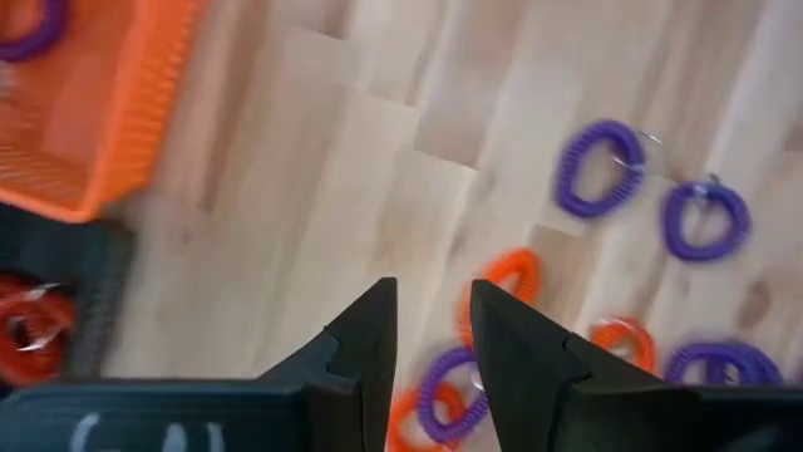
(1) How far ahead, along the approach direction, is the purple keychain near x=26, y=29 from the gripper fingers?
Solution: Approx. 130 millimetres
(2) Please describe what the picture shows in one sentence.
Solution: The picture shows a dark gripper above a wooden surface scattered with purple and orange coiled rings, with an orange basket and a black container holding similar rings at the left.
(3) Are my fingertips within 300 millimetres of the black basket near x=75, y=283?
Solution: Yes
(4) I need to center on the purple keychain near x=26, y=29. Shift left or right?
Solution: Left
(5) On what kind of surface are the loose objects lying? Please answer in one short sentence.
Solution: They are lying on a light-coloured wooden surface.
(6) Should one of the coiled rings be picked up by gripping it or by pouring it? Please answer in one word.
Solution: Gripping
(7) vertical offset of the purple keychain near x=26, y=29 from the tool axis in the gripper's own frame?
Solution: Up by 81 millimetres
